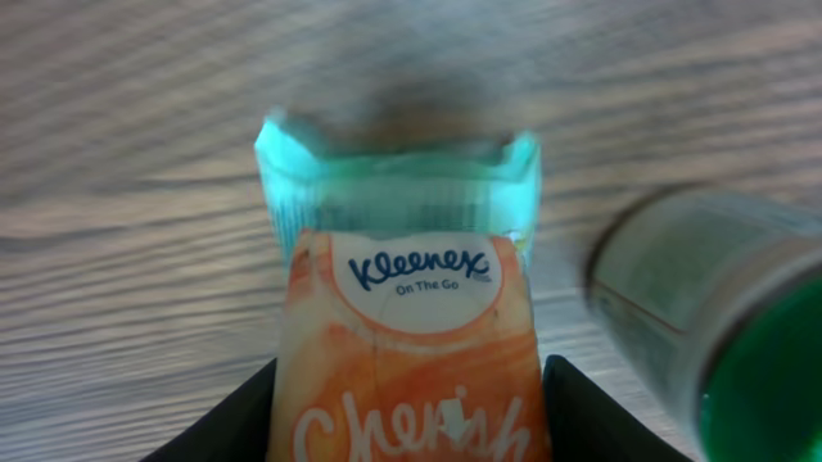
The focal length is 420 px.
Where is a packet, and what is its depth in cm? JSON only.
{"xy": [406, 385], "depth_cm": 6.7}
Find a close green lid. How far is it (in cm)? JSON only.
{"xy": [760, 419], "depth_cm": 8.4}
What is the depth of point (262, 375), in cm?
8.1
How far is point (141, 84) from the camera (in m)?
0.127
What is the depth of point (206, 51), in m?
0.124
